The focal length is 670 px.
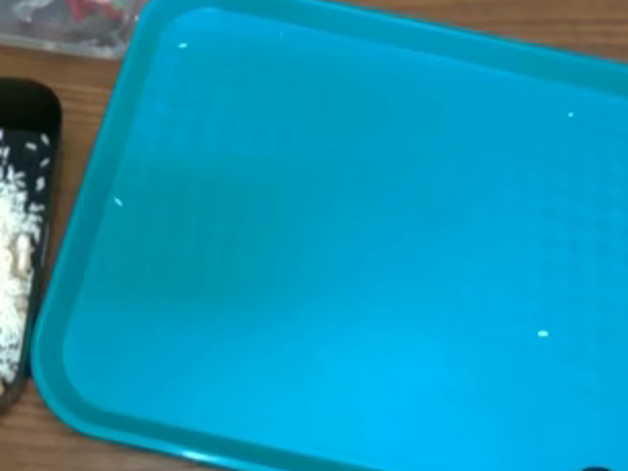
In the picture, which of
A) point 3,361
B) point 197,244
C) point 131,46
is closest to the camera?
point 3,361

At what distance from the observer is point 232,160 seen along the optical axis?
15.86 inches

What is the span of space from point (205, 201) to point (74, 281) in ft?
0.29

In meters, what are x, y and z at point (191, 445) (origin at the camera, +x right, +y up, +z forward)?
(-0.063, -0.107, 0.330)

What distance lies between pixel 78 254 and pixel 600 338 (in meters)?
0.30

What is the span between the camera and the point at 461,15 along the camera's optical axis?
0.48 m

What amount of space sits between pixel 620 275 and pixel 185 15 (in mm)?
318

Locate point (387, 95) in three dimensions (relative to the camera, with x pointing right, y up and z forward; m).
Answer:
(0.046, 0.090, 0.441)

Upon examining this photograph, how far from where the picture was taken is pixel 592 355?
0.39 metres

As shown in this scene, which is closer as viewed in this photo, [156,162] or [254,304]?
[254,304]

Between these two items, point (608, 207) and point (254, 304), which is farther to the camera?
point (608, 207)

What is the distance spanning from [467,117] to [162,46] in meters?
0.20

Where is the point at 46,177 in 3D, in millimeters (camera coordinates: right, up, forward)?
(-159, 34, 380)

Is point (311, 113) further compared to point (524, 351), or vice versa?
point (311, 113)

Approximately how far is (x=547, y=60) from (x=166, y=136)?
0.26 meters

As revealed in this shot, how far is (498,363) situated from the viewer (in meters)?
0.38

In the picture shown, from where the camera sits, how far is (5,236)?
14.00 inches

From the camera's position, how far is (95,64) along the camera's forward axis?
420 mm

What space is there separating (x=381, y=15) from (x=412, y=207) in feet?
0.45

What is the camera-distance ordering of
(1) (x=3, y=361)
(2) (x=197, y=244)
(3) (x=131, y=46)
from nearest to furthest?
(1) (x=3, y=361), (2) (x=197, y=244), (3) (x=131, y=46)

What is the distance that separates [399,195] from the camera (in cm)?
41.2

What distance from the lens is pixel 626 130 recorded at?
0.46 metres

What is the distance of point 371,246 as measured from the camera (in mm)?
395
